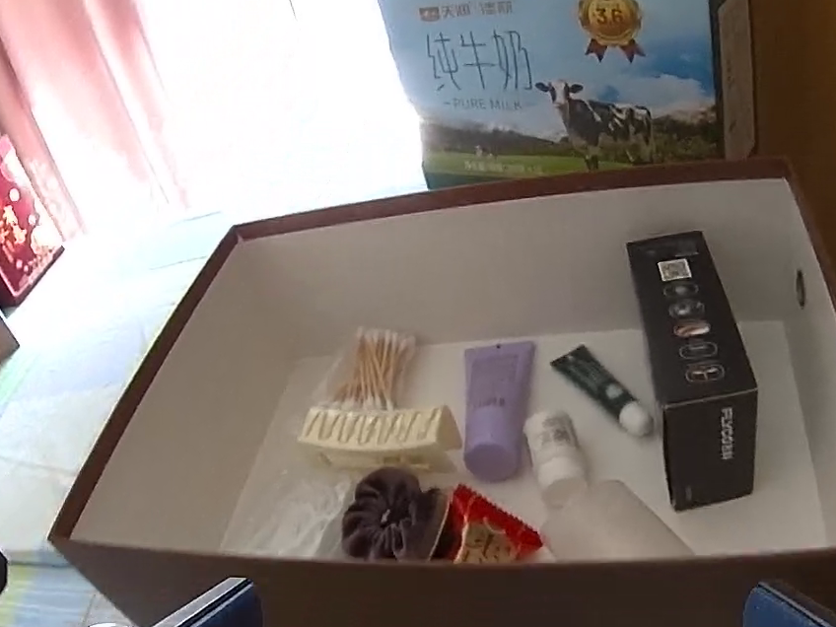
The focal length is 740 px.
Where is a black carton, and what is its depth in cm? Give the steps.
Pixel: (705, 387)
Opposite edges: (652, 376), (748, 360)
Span in the image = sqrt((748 - 652)^2 + (376 - 360)^2) = 97 px
Real span ≈ 4.6 cm
Distance from the camera = focal length * real span / span in the image = 740 * 4.6 / 97 = 35.1 cm
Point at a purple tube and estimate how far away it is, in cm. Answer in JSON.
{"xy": [497, 370], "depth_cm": 45.4}
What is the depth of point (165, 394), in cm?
37.7
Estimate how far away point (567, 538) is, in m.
0.354
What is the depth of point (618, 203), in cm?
40.6
